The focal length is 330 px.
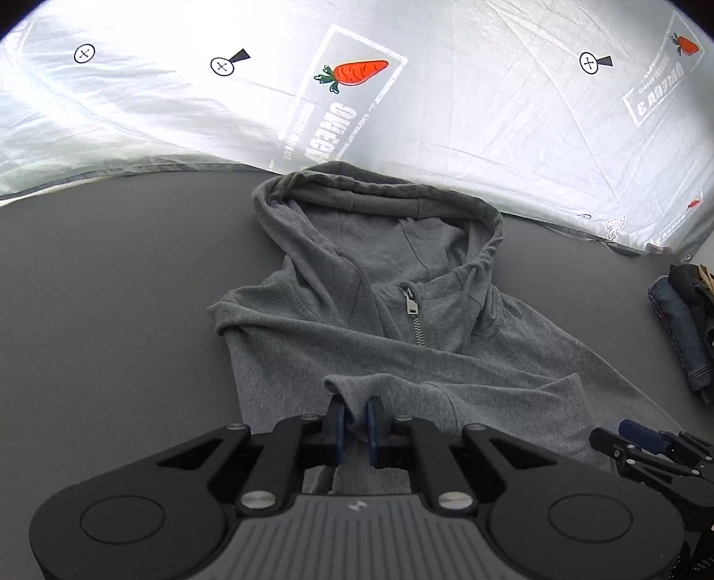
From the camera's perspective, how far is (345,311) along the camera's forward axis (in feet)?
0.841

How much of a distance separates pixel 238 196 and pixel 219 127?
0.094 meters

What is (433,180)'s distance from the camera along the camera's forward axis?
0.412m

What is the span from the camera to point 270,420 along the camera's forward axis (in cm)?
19.1

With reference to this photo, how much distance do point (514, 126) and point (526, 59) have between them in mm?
92

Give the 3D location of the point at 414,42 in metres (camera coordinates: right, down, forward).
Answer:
(0.056, -0.267, 0.234)

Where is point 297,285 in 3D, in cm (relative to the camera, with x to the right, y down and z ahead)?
(-4.5, -2.7, 25.3)

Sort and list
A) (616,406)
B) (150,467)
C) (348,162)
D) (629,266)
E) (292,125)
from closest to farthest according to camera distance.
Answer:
(150,467), (616,406), (292,125), (348,162), (629,266)

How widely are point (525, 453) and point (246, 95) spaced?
391 mm

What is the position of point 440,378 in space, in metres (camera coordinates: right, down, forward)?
(0.063, 0.043, 0.240)

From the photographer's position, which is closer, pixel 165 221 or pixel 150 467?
pixel 150 467

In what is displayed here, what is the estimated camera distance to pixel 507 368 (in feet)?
0.867

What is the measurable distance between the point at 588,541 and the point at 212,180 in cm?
44.1

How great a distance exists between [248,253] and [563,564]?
1.012ft

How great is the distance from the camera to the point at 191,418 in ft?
0.630

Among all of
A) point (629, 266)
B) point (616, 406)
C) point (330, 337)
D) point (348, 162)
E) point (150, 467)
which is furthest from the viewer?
point (629, 266)

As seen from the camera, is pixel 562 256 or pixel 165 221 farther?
pixel 562 256

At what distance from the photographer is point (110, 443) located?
0.535 feet

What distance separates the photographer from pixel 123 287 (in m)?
0.239

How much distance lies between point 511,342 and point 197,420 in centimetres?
26.4

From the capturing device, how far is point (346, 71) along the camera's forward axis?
0.266 meters

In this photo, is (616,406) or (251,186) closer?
(616,406)

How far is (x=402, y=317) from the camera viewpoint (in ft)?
0.907
